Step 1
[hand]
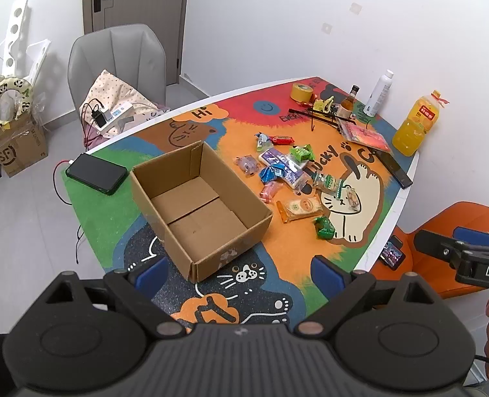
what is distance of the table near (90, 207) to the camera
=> approximately 429mm
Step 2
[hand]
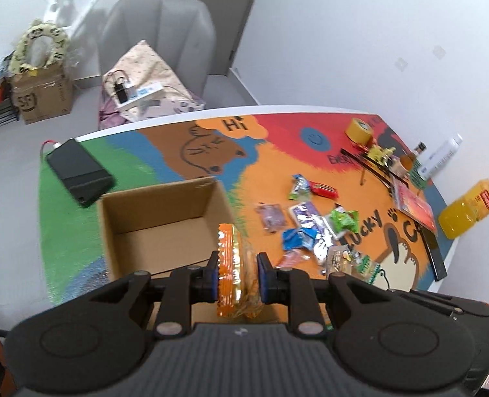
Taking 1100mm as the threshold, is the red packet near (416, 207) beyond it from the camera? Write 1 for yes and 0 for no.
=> 0
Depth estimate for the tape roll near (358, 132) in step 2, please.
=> approximately 652mm
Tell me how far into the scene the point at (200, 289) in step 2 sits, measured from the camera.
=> approximately 99mm
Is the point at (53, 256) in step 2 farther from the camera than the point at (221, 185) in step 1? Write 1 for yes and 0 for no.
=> 0
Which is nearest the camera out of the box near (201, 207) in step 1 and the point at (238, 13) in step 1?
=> the box near (201, 207) in step 1
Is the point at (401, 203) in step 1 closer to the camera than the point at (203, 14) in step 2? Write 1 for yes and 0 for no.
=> 1
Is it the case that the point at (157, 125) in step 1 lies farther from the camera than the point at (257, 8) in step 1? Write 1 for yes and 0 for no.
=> 0
